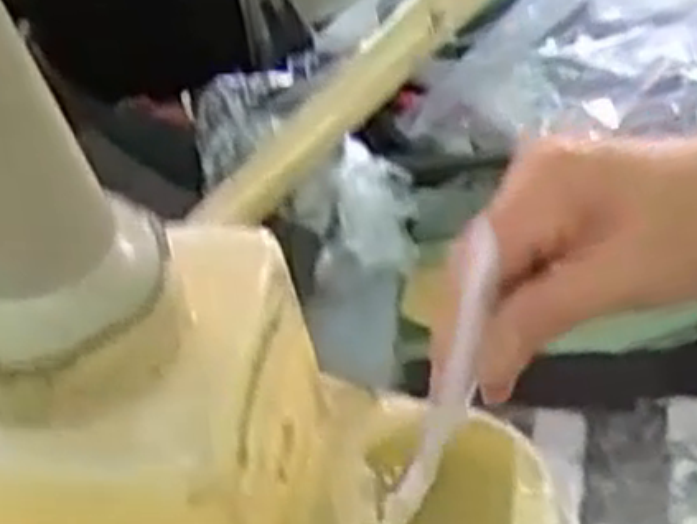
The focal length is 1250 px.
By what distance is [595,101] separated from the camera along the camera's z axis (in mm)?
553

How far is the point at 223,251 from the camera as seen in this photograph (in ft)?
1.326

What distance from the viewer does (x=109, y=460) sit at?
0.358 m

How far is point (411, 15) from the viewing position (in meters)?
0.542

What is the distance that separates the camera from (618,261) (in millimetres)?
371

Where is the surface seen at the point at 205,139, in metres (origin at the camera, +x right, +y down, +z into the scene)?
(-0.062, -0.054, 0.551)

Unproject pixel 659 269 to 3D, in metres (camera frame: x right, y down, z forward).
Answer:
(0.094, 0.002, 0.374)

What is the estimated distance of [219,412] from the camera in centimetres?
36.6

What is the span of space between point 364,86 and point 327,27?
0.385 feet

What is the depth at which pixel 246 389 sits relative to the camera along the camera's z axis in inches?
14.81

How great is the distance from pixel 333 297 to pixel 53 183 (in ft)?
0.779

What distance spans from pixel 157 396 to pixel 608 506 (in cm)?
18.3

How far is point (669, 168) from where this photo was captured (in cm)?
36.9

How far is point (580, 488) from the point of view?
454 millimetres

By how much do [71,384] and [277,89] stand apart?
241mm

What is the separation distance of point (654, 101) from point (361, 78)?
0.131 metres

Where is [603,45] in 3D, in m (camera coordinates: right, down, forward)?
(0.120, -0.102, 0.582)
